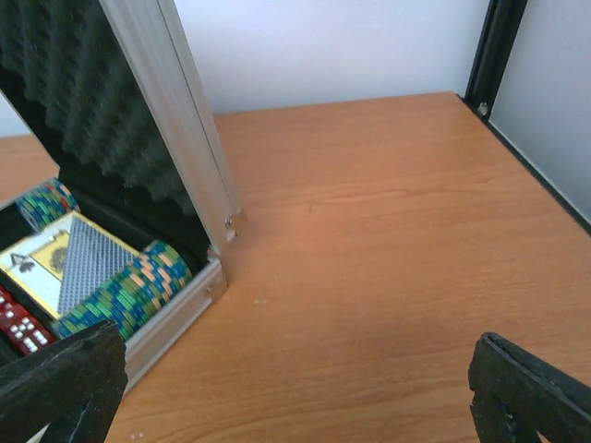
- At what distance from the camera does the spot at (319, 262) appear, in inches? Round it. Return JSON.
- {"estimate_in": 11}
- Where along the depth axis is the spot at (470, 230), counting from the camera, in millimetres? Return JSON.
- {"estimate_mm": 284}
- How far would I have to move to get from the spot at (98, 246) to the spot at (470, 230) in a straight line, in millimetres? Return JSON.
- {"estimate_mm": 282}
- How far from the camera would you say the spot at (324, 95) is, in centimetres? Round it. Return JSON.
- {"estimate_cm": 48}
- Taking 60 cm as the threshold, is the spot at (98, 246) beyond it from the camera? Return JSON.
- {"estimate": false}
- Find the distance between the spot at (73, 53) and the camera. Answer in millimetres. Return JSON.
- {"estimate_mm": 194}
